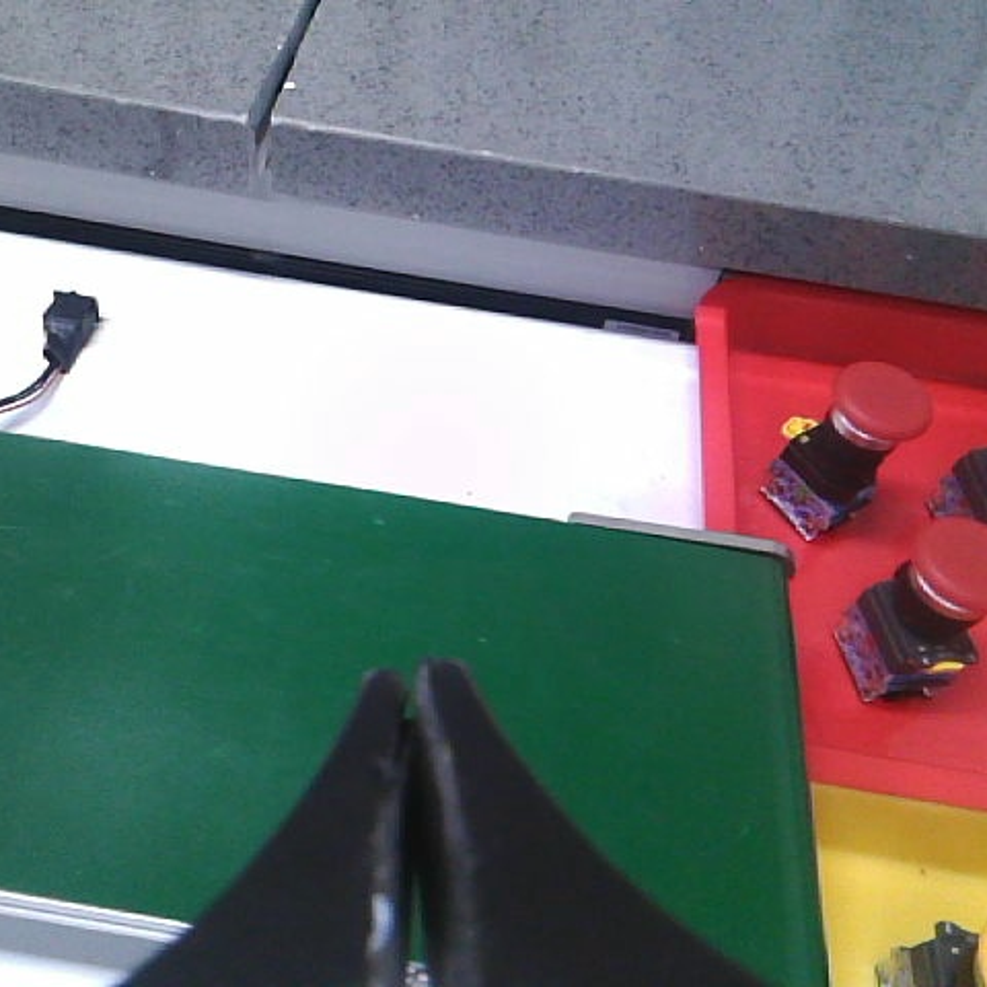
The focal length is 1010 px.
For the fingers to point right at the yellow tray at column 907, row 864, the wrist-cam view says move down.
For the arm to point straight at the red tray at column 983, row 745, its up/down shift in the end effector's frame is 16 cm down.
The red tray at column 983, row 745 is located 35 cm from the end effector's fingertips.
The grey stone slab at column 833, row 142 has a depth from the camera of 46 cm.
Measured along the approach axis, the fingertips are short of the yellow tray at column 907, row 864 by 19 cm.
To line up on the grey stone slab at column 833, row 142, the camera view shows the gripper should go up.
